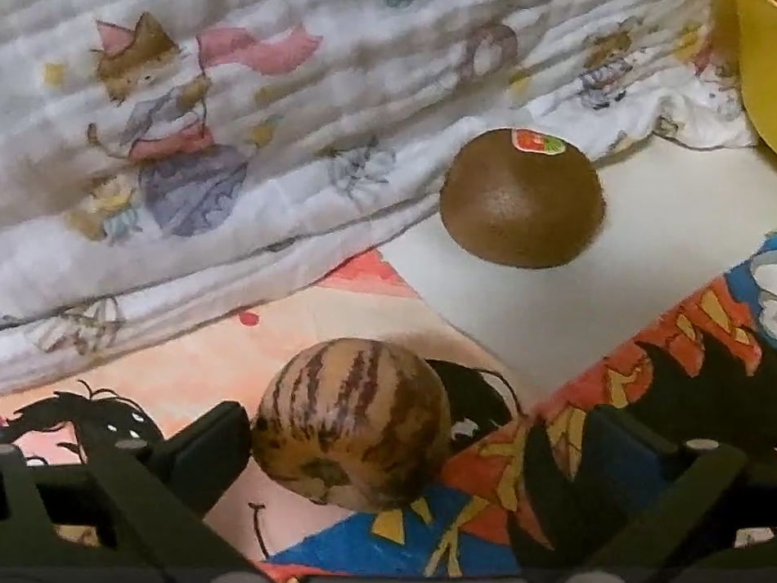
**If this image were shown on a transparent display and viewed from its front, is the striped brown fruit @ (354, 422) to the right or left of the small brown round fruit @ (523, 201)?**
left

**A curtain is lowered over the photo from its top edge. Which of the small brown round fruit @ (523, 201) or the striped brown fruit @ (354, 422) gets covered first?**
the small brown round fruit

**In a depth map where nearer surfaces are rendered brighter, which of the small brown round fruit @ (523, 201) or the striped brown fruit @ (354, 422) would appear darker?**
the small brown round fruit

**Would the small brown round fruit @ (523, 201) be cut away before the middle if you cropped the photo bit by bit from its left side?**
no

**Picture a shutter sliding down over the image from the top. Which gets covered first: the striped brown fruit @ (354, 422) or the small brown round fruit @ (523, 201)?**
the small brown round fruit

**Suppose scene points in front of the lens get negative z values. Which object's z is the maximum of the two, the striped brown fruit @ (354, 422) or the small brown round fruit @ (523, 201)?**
the striped brown fruit

